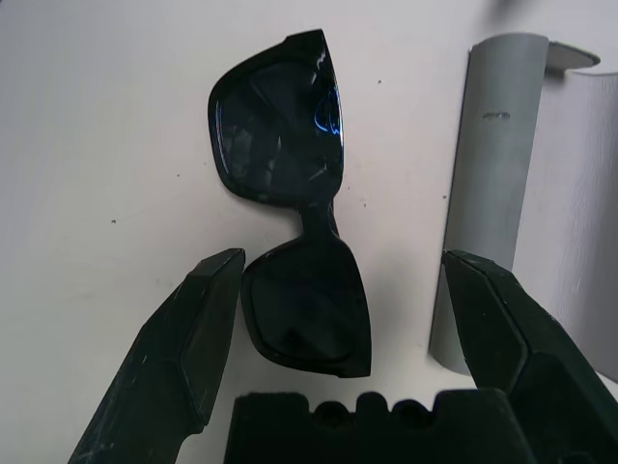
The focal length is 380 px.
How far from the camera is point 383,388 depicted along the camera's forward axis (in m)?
0.194

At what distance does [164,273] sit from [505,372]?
5.05 inches

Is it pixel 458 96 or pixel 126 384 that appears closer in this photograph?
pixel 126 384

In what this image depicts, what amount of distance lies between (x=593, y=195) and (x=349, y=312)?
149 millimetres

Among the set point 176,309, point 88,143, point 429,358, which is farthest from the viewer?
point 429,358

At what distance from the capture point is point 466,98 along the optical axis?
173mm

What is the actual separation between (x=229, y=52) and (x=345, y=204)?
0.080 meters

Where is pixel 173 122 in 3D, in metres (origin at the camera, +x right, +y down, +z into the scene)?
(-0.052, -0.043, 0.149)

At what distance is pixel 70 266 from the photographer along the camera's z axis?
149 mm

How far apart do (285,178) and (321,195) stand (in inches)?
0.63

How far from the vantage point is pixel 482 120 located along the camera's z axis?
0.164 metres

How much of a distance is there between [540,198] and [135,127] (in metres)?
0.199

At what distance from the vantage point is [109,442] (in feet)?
0.197

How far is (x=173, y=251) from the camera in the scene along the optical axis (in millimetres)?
158

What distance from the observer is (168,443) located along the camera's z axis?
0.075 metres

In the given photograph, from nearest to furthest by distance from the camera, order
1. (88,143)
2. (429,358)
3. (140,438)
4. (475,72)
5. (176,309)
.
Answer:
(140,438), (176,309), (88,143), (475,72), (429,358)

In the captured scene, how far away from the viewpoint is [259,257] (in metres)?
0.162

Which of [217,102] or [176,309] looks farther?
[217,102]

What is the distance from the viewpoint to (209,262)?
11.0cm

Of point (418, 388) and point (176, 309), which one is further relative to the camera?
point (418, 388)

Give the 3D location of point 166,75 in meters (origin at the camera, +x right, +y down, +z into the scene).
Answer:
(-0.054, -0.060, 0.146)

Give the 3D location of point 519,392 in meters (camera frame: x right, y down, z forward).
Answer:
(0.046, 0.035, 0.080)

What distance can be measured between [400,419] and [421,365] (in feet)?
0.497
